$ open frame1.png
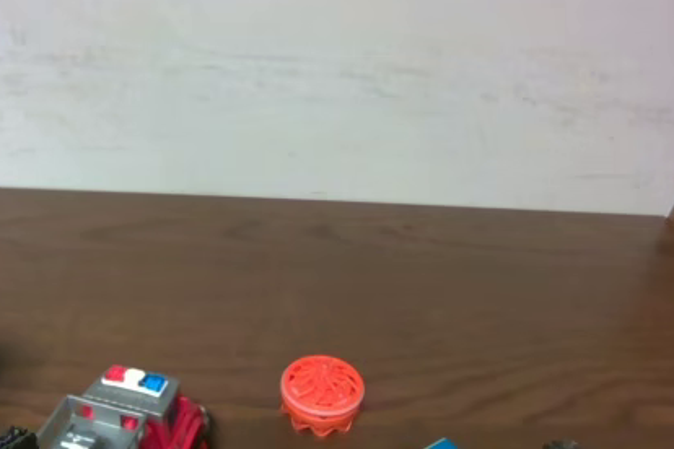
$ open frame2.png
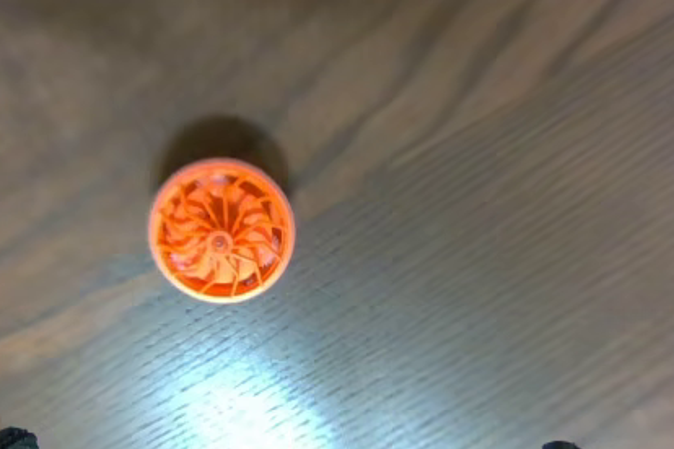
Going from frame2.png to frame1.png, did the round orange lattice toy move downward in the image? Yes
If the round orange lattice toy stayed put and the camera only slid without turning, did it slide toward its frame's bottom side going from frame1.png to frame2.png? Yes
